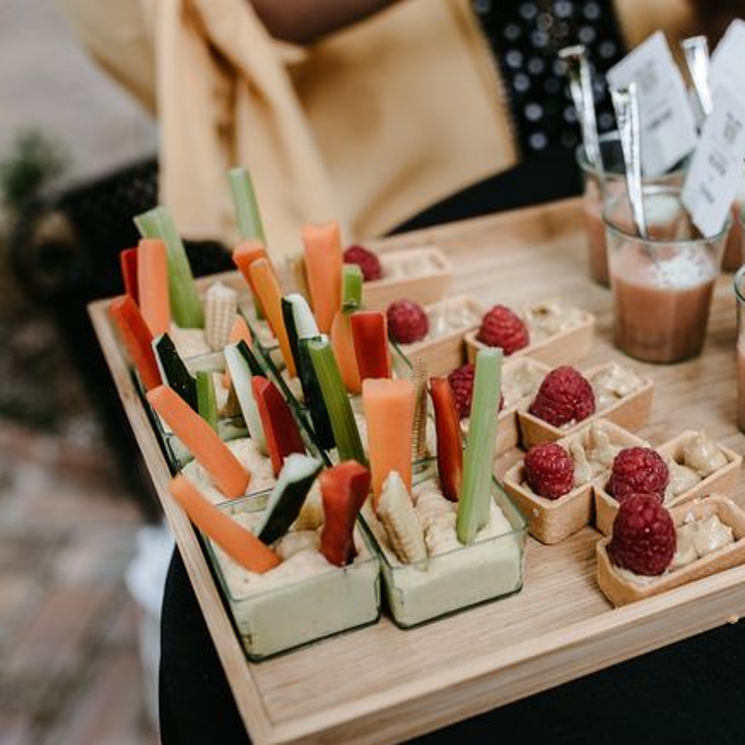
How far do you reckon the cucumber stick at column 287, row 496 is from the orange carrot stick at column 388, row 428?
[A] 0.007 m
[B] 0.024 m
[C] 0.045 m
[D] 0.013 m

C

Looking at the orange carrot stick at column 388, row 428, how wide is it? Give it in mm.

15 mm

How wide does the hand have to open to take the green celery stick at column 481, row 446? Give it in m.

0.010 m

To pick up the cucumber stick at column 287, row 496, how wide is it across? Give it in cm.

1.2 cm

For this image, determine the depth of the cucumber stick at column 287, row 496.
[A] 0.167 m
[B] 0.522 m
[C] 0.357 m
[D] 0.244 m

B

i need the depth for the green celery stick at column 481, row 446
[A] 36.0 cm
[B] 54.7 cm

B

